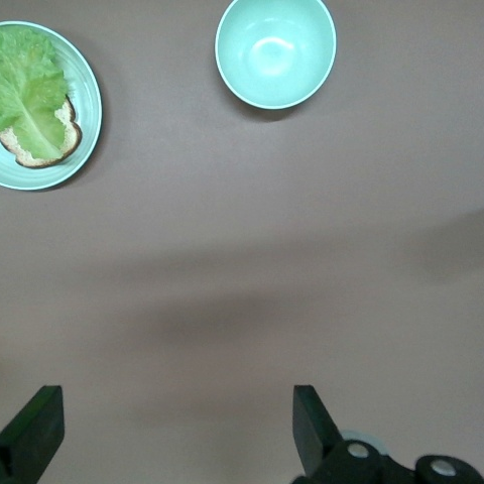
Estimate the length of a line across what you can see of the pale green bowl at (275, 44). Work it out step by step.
Actual size ≈ 13.4 cm
Opposite edges: (216, 54), (334, 54)
Apparent size = 334 - 216 = 118 px
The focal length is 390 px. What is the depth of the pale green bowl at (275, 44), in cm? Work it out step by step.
Distance from the camera = focal length × actual size / apparent size = 390 × 13.4 / 118 = 44.3 cm
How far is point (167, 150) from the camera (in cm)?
50.7
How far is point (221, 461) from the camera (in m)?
0.588
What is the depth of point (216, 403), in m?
0.571
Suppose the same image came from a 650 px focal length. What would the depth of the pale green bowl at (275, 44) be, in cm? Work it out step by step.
Distance from the camera = focal length × actual size / apparent size = 650 × 13.4 / 118 = 73.8 cm
